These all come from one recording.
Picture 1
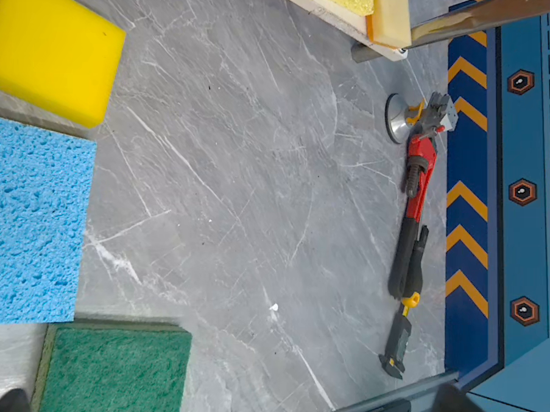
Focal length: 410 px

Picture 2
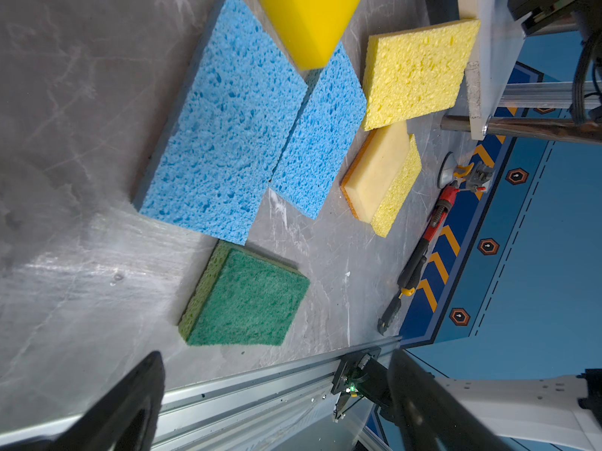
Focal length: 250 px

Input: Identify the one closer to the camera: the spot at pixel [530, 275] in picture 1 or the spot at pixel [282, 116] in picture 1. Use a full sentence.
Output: Checking the spot at pixel [530, 275] in picture 1 against the spot at pixel [282, 116] in picture 1, the one with less depth is the spot at pixel [282, 116] in picture 1.
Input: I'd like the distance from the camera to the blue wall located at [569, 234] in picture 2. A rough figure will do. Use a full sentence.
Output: The range from the camera to the blue wall located at [569, 234] in picture 2 is 68 cm.
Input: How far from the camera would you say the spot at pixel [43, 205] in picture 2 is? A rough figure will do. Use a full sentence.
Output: From the look of it, the spot at pixel [43, 205] in picture 2 is 11 cm from the camera.
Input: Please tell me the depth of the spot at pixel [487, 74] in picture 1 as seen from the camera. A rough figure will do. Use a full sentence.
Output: The distance between the lens and the spot at pixel [487, 74] in picture 1 is 86 cm.
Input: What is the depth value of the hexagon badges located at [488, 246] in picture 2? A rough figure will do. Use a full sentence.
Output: In camera coordinates, the hexagon badges located at [488, 246] in picture 2 has a depth of 75 cm.
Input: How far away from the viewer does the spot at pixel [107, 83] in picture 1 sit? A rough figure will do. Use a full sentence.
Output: The camera depth at the spot at pixel [107, 83] in picture 1 is 29 cm.
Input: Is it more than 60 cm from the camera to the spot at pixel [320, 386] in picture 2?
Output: No
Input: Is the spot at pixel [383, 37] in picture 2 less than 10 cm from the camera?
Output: No
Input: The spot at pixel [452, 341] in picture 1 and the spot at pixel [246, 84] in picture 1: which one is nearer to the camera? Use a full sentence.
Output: Depth-wise, of the spot at pixel [452, 341] in picture 1 and the spot at pixel [246, 84] in picture 1, the nearer is the spot at pixel [246, 84] in picture 1.
